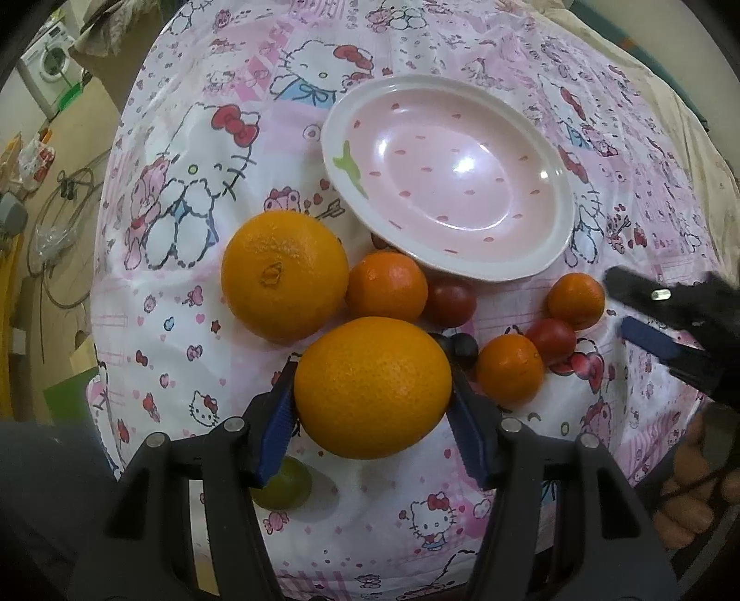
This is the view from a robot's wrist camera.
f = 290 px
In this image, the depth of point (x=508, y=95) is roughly 9.6 inches.
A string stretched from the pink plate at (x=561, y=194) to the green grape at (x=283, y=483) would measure 10.6 inches.
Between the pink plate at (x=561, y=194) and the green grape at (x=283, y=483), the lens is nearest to the green grape.
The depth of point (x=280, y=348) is 5.5 inches.
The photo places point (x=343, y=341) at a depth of 3.7 inches.
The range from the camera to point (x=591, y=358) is 6.1 inches.
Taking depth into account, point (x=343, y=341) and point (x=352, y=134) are 6.3 inches apart.
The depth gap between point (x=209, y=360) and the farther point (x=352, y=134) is 2.2 inches.
